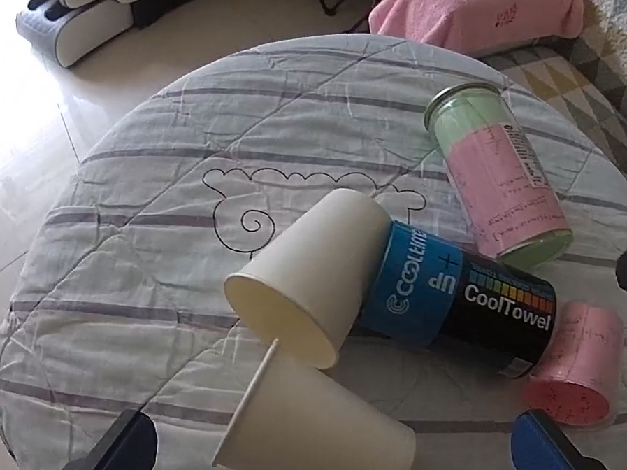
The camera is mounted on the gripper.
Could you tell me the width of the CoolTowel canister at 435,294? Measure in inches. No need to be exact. 2 in
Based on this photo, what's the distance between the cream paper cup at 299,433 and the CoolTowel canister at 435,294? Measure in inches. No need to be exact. 4 in
